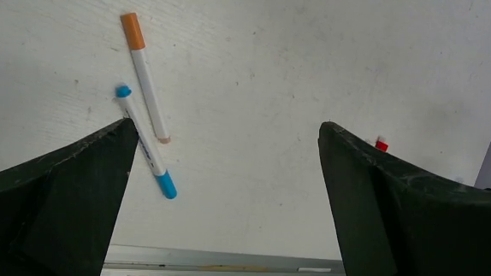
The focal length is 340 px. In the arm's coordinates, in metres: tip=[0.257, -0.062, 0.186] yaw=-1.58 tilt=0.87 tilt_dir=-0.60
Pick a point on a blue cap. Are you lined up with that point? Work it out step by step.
Blue cap: at (164, 180)
Where the gripper would land if lowered straight down: (123, 76)
Gap right in the image ≈ 0.030 m
Gap up in the image ≈ -0.103 m
Image right, in the arm's axes = (cos(yaw), sin(yaw)) = (cos(-1.58), sin(-1.58)) = (-0.009, -1.000)
Image up, in the arm's axes = (-sin(yaw), cos(yaw)) = (1.000, -0.009)
Move = gap right × image right + gap up × image up = 0.030 × (-0.009, -1.000) + (-0.103) × (1.000, -0.009) = (-0.103, -0.029) m
Goal = tip + move = (0.257, -0.062) + (-0.103, -0.029) = (0.154, -0.091) m
Distance to move = √((-0.103)² + (-0.029)²) = 0.107 m
Lined up (within 0.02 m)? 0.107 ≥ 0.02, so no
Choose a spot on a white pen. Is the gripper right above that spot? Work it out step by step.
White pen: at (125, 97)
Where the gripper would land if lowered straight down: (123, 76)
Gap right in the image ≈ -0.003 m
Gap up in the image ≈ -0.016 m
Image right, in the arm's axes = (cos(yaw), sin(yaw)) = (cos(-1.58), sin(-1.58)) = (-0.009, -1.000)
Image up, in the arm's axes = (-sin(yaw), cos(yaw)) = (1.000, -0.009)
Move = gap right × image right + gap up × image up = -0.003 × (-0.009, -1.000) + (-0.016) × (1.000, -0.009) = (-0.016, 0.003) m
Goal = tip + move = (0.257, -0.062) + (-0.016, 0.003) = (0.241, -0.059) m
Distance to move = √((-0.016)² + 0.003²) = 0.016 m
Lined up (within 0.02 m)? 0.016 < 0.02, so yes
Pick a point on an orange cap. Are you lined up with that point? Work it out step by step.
Orange cap: at (130, 23)
Where the gripper would land if lowered straight down: (123, 76)
Gap right in the image ≈ 0.006 m
Gap up in the image ≈ 0.046 m
Image right, in the arm's axes = (cos(yaw), sin(yaw)) = (cos(-1.58), sin(-1.58)) = (-0.009, -1.000)
Image up, in the arm's axes = (-sin(yaw), cos(yaw)) = (1.000, -0.009)
Move = gap right × image right + gap up × image up = 0.006 × (-0.009, -1.000) + 0.046 × (1.000, -0.009) = (0.046, -0.006) m
Goal = tip + move = (0.257, -0.062) + (0.046, -0.006) = (0.303, -0.068) m
Distance to move = √(0.046² + (-0.006)²) = 0.046 m
Lined up (within 0.02 m)? 0.046 ≥ 0.02, so no
